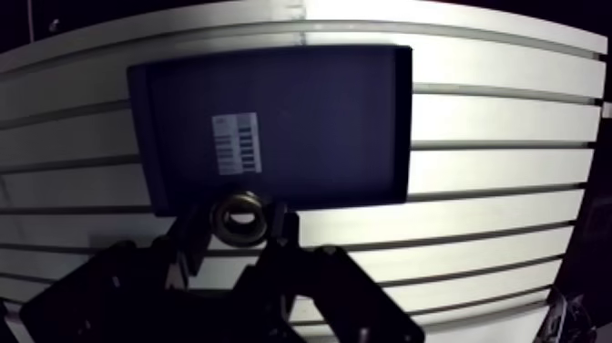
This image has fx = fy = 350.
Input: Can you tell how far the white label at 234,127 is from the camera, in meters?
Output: About 0.271 m
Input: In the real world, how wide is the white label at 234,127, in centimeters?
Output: About 3.6 cm
